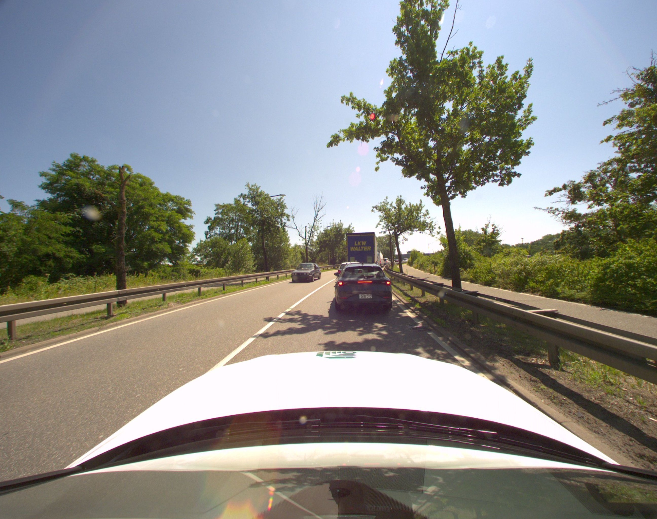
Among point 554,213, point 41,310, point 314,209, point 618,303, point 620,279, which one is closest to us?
point 41,310

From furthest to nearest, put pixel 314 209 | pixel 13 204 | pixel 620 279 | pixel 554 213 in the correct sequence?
pixel 314 209 > pixel 13 204 > pixel 554 213 > pixel 620 279

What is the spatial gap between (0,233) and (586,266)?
26.9 m

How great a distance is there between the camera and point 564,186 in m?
12.8

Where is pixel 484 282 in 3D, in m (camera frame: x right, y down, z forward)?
(7.31, 1.15, 11.92)

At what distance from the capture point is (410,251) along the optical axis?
153 ft

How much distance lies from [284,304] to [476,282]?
31.9ft

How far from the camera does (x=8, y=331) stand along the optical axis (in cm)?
553

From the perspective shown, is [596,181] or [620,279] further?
[596,181]

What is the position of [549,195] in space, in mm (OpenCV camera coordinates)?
(11904, -3422, 13525)

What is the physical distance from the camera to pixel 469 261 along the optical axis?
15019 mm

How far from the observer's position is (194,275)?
80.9 feet

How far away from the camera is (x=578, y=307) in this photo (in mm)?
6123

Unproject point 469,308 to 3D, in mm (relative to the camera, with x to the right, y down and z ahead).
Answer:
(2616, 960, 4704)

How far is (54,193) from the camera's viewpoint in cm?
2060

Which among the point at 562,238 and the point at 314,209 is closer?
the point at 562,238

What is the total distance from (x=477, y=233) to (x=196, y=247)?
109 feet

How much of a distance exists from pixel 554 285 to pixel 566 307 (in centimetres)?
184

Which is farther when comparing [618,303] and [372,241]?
[372,241]

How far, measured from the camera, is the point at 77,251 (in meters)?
17.9

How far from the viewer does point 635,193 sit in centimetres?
662

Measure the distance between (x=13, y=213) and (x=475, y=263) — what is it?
102 feet

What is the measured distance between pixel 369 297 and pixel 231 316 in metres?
3.88
